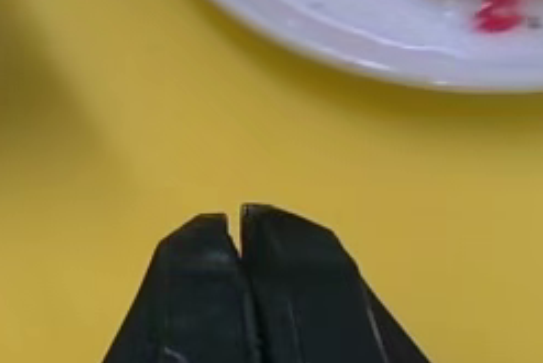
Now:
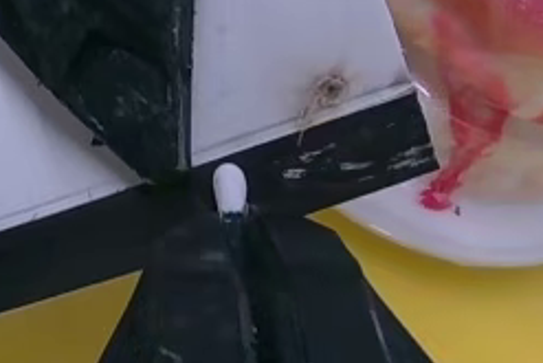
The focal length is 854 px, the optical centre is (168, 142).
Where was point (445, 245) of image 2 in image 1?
[529, 72]
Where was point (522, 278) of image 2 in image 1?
out of view
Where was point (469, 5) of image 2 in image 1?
out of view
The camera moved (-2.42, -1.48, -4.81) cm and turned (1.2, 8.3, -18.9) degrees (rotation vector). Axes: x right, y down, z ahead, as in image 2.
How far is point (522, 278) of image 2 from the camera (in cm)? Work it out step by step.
In image 1: out of view, so can't triangulate
Estimated depth ≈ 21.5 cm
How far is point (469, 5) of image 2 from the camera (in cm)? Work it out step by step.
In image 1: out of view, so can't triangulate
Estimated depth ≈ 16.4 cm
